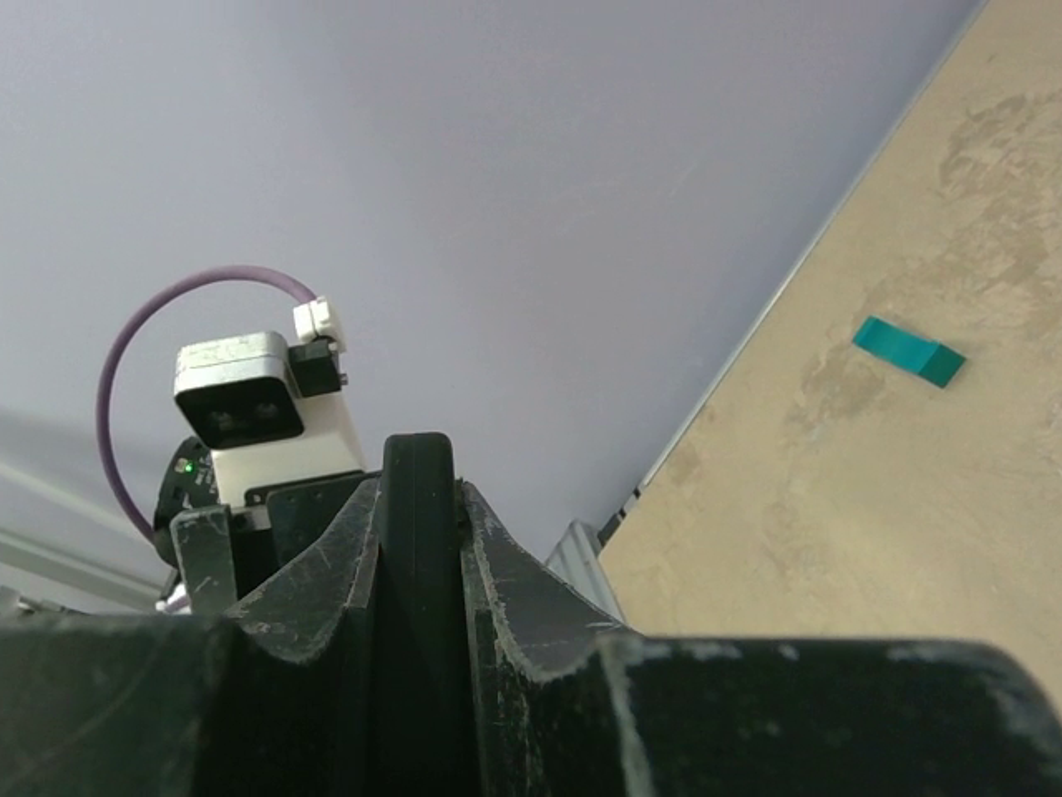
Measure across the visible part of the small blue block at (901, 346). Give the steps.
Real size ≈ 7.4 cm
Edges: (860, 327), (954, 372)
Apparent size = √((954 - 860)² + (372 - 327)²) = 104 px
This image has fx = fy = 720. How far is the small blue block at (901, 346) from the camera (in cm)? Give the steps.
Depth = focal length · real size / apparent size = 720 · 7.4 / 104 = 51.2 cm
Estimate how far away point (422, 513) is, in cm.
12.2
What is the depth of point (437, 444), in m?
0.14
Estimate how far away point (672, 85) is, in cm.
66.9
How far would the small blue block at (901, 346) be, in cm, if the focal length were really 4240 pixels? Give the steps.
Depth = focal length · real size / apparent size = 4240 · 7.4 / 104 = 301.7 cm
